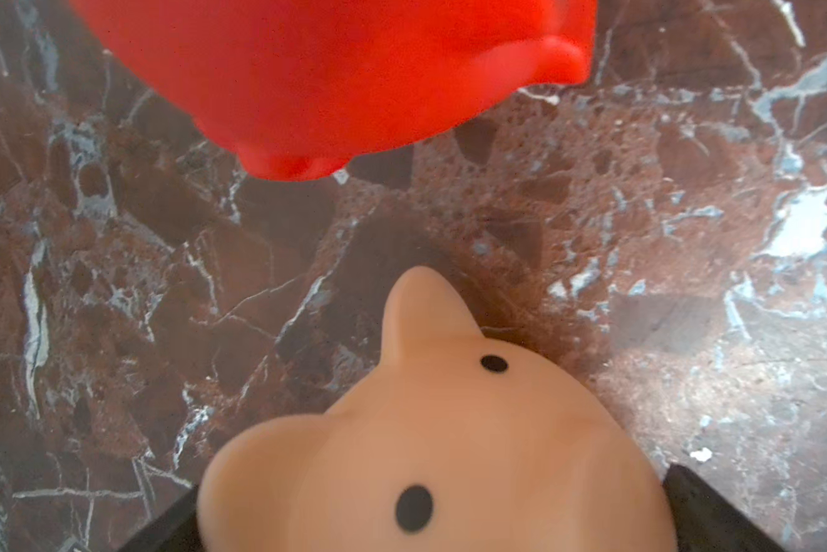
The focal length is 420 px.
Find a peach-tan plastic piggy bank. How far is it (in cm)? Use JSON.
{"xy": [464, 502], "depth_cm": 7.6}
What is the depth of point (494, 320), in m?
0.16
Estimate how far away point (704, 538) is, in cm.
7.7
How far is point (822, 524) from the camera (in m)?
0.14
